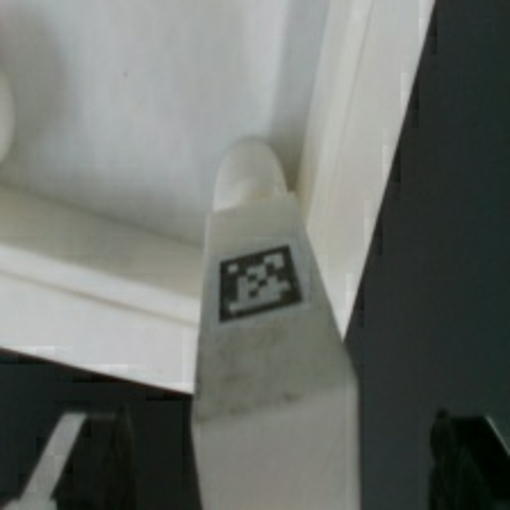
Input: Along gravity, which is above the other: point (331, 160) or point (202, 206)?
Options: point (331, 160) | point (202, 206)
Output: point (331, 160)
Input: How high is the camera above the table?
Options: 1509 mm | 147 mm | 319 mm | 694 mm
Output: 147 mm
